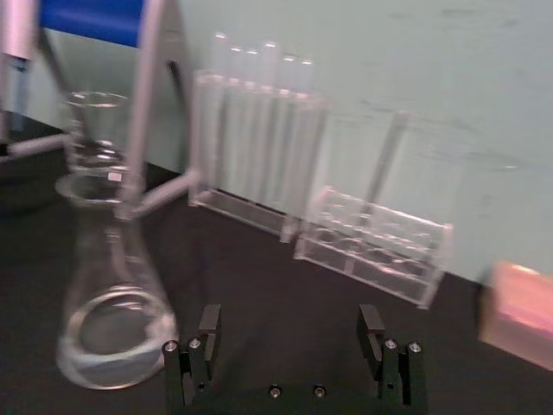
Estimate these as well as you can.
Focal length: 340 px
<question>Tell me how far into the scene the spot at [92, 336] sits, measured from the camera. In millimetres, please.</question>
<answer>232 millimetres</answer>
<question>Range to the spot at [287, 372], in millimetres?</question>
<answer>280 millimetres</answer>
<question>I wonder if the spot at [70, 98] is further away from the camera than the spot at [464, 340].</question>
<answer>yep</answer>
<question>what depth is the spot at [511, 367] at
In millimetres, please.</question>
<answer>317 millimetres</answer>
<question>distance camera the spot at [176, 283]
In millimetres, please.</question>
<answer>351 millimetres</answer>
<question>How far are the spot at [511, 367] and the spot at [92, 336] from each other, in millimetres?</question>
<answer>364 millimetres</answer>
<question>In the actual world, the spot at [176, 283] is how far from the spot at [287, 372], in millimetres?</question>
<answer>144 millimetres</answer>
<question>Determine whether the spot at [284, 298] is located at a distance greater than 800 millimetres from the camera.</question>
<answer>nope</answer>
